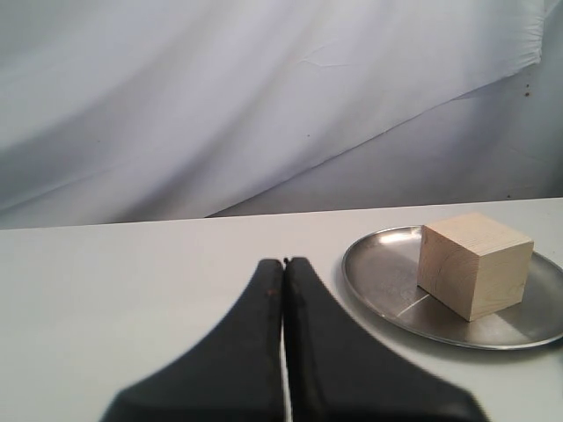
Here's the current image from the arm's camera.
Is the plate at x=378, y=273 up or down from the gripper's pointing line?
You'd move down.
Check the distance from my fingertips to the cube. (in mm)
approx 263 millimeters
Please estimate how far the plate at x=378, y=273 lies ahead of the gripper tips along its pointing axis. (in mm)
268 millimeters in the pointing direction.
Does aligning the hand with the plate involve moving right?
Yes
